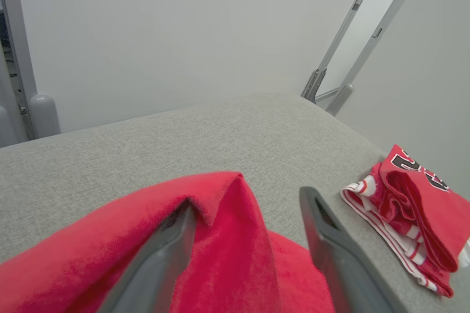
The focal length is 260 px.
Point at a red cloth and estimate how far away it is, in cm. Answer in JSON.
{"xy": [414, 199], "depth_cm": 24.7}
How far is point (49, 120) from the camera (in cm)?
49.3
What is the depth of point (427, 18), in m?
0.748
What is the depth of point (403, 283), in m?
0.262
